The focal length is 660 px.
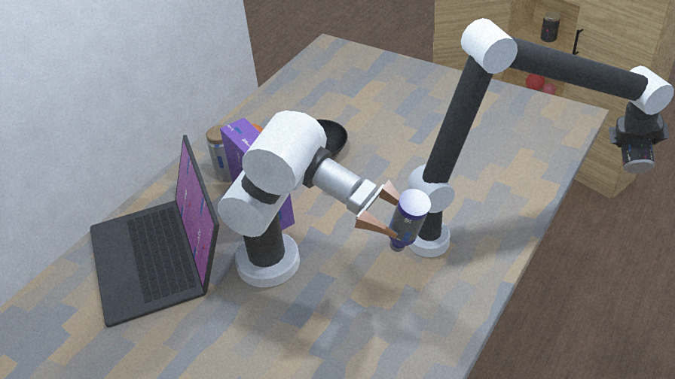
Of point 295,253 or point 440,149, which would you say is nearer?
point 440,149

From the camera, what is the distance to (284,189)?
1176 millimetres

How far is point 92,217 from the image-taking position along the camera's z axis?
6.611 ft

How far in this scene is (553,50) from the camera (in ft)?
3.96

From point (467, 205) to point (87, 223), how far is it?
45.59 inches

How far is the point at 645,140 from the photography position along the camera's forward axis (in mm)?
1499

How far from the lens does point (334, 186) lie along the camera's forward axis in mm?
1209

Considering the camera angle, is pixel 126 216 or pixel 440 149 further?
pixel 126 216

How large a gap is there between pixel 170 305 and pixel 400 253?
50.1 centimetres

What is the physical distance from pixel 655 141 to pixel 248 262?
945 mm

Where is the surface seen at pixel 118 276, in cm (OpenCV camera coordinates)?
(-47.5, 18.9, 143.9)

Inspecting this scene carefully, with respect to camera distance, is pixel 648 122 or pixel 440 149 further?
pixel 648 122

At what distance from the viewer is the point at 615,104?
2.57m

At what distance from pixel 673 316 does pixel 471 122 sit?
5.227 feet

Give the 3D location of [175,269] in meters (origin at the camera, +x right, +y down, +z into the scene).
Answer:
(-0.351, 0.174, 1.441)

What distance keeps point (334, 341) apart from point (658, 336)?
153.9cm

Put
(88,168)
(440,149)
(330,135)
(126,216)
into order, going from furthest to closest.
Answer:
(88,168)
(330,135)
(126,216)
(440,149)

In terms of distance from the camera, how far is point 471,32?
3.821 feet

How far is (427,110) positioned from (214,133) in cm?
59.7

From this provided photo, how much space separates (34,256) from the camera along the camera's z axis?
6.144ft

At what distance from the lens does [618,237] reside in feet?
8.74

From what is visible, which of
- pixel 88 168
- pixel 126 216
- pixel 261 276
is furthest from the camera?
pixel 88 168

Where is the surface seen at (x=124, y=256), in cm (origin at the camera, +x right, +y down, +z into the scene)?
(-47.6, 14.9, 148.2)
